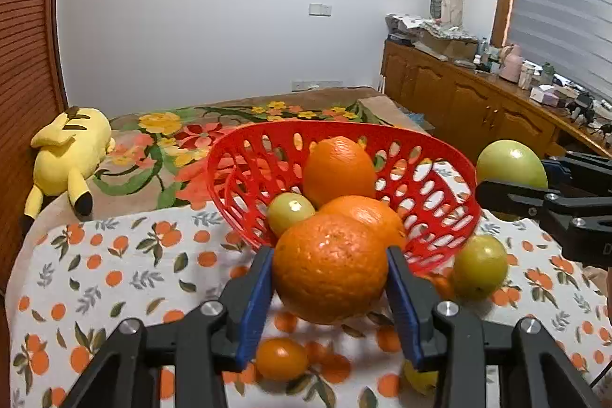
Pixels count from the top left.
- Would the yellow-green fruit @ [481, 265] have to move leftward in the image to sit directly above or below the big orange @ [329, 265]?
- Yes
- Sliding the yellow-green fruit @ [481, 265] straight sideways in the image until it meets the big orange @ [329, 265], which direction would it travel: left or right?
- Left
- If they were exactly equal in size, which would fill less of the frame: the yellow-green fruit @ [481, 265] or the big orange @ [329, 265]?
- The yellow-green fruit
